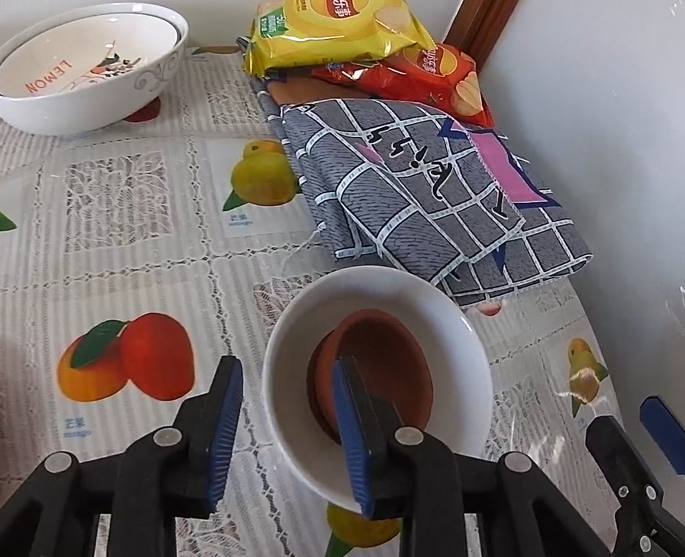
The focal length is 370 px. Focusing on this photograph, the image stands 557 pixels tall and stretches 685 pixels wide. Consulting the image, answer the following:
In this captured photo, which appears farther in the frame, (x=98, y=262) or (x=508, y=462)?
(x=98, y=262)

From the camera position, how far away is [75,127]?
20.8 cm

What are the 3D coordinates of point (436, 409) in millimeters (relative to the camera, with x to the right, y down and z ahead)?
(54, 73, 195)

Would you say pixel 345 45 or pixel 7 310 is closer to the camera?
pixel 7 310

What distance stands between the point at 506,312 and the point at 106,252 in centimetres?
30.9

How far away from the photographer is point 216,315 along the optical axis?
20.9cm

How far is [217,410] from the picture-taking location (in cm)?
8.1

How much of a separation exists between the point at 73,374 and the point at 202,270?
10.5 centimetres

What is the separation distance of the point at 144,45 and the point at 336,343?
0.341 metres

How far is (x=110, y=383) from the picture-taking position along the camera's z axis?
168 mm

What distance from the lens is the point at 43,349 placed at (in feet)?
0.521

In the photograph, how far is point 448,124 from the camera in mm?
308

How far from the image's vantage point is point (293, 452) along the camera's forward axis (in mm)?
135

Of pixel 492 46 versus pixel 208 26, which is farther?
pixel 492 46

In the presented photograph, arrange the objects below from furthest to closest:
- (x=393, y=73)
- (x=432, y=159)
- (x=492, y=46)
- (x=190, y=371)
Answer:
(x=492, y=46) > (x=393, y=73) > (x=432, y=159) > (x=190, y=371)

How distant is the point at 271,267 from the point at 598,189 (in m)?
0.444

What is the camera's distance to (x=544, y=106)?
0.436 meters

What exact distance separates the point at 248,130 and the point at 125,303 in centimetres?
18.5

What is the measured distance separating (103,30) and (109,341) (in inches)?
12.79

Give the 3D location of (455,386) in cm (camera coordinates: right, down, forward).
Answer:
(6.4, 5.9, 19.2)

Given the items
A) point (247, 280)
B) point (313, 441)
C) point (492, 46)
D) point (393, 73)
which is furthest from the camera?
point (492, 46)

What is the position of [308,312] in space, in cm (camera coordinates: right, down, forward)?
(-1.6, 1.6, 17.4)

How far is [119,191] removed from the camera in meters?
0.224
